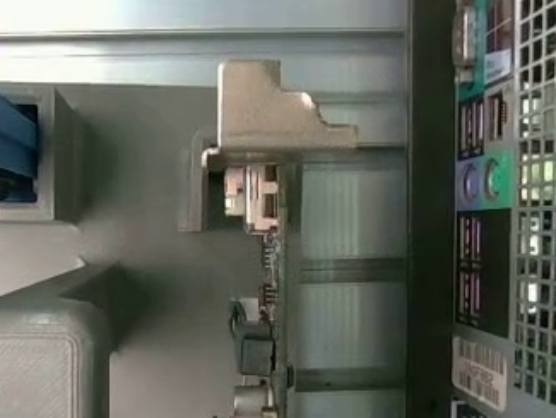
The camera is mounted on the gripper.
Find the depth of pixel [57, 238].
22.7cm
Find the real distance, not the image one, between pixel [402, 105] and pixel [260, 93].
13.2cm
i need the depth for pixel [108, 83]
23.7cm
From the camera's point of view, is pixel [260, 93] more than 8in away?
no
